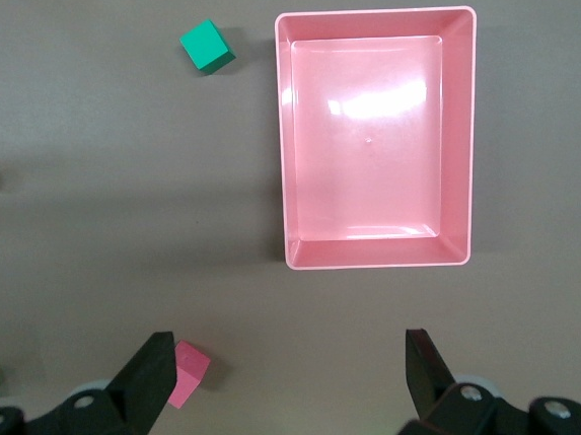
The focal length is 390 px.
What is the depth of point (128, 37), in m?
0.567
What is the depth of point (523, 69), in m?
0.563
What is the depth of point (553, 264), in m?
0.610
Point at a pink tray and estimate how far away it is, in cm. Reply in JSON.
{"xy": [374, 252], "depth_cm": 55.4}
